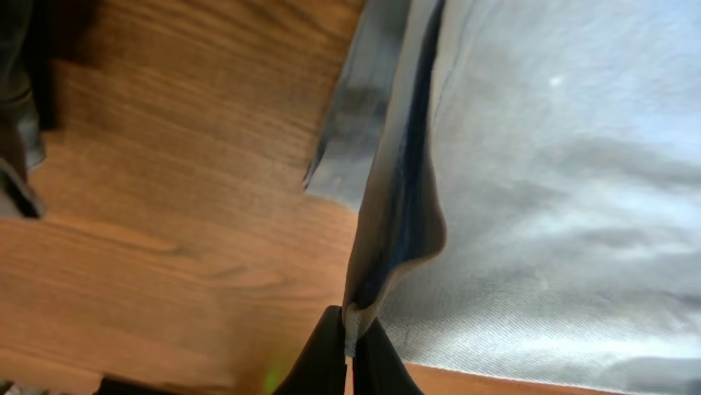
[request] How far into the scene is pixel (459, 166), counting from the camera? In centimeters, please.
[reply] 16.8 cm
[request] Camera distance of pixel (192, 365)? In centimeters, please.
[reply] 30.2 cm
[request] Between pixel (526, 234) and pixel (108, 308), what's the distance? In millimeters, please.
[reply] 292 mm
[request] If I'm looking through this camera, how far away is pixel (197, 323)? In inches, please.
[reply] 10.4 in
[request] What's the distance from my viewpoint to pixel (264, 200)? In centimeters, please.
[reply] 19.3 cm
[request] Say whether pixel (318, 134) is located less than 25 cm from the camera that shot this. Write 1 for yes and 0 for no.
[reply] 1
